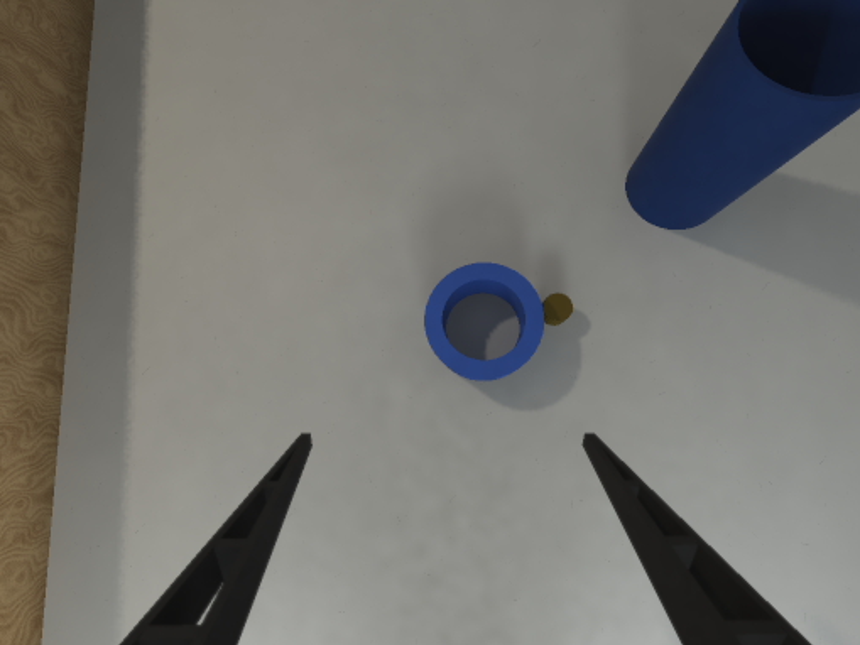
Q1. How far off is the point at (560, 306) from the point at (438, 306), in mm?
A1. 118mm.

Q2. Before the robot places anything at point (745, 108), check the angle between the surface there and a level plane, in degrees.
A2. 89°.

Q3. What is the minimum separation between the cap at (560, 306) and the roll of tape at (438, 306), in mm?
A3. 6mm.

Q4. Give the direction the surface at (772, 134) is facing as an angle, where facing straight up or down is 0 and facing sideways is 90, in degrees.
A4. 89°.

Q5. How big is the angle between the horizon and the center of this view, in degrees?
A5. 77°.

